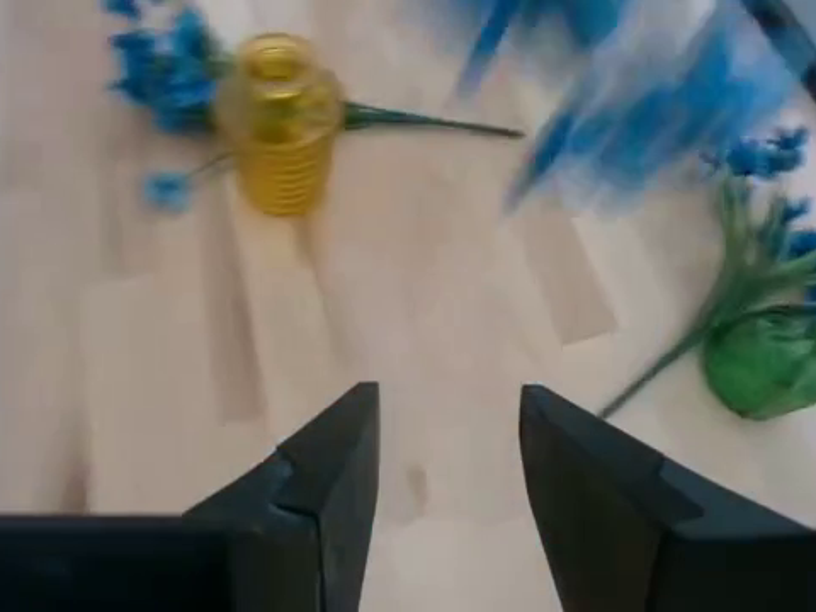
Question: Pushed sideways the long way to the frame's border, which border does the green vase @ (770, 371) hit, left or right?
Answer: left

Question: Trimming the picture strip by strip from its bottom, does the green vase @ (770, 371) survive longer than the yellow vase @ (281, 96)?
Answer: no

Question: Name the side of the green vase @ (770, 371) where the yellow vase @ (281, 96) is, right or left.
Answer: left

